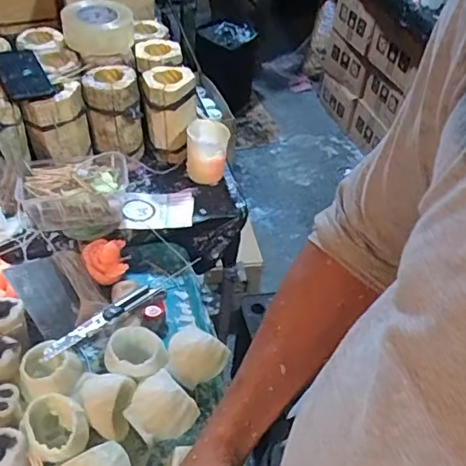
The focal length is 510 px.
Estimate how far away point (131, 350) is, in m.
0.655
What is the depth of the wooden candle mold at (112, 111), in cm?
92.5
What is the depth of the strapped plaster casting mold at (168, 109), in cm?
96.1
